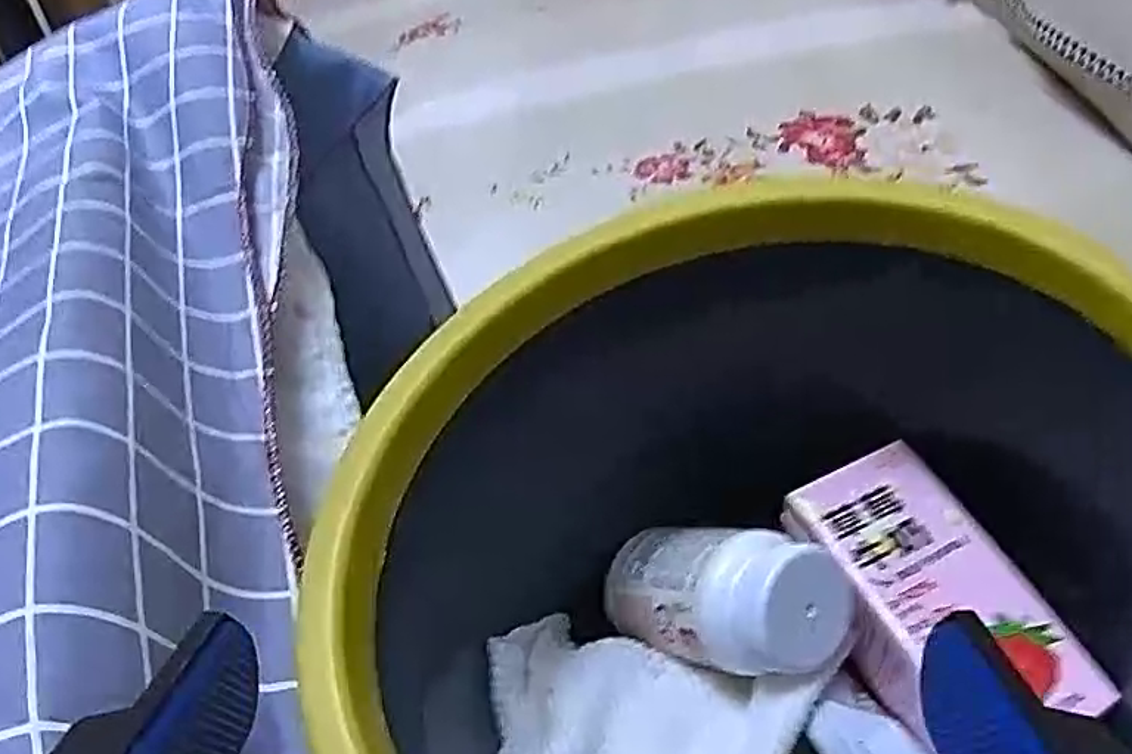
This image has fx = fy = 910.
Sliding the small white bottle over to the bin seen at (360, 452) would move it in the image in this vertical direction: up.
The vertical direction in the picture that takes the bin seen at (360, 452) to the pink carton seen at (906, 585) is down.
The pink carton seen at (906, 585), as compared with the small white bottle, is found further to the right in the image.
